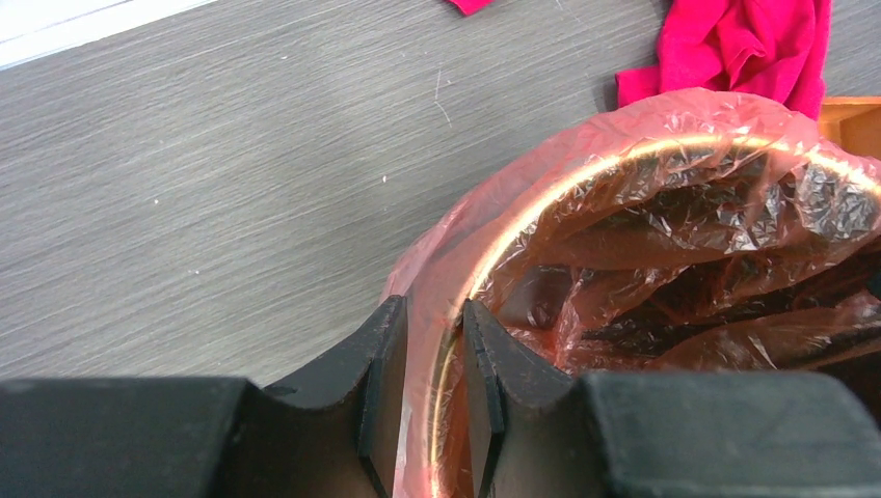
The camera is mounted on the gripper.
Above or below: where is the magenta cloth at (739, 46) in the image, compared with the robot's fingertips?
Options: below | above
above
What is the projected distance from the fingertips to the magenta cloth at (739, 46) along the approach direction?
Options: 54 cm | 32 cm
32 cm
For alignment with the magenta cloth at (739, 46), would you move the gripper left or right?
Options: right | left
right
